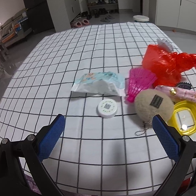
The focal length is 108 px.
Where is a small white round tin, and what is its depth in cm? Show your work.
Location: (107, 108)
Endpoints: (97, 108), (117, 108)
Span in pixels = 117 − 97 = 20 px
Real span ≈ 3.9 cm
Depth = focal length × real span ÷ span in pixels = 108 × 3.9 ÷ 20 = 21.1 cm
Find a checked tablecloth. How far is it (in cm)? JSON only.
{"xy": [77, 58], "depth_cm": 33.7}
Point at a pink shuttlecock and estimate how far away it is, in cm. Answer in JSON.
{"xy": [139, 83], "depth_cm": 21.1}
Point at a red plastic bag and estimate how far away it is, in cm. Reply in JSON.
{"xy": [167, 63], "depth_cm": 19.5}
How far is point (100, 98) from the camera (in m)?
0.232
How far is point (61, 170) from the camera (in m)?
0.131
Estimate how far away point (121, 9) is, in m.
2.427
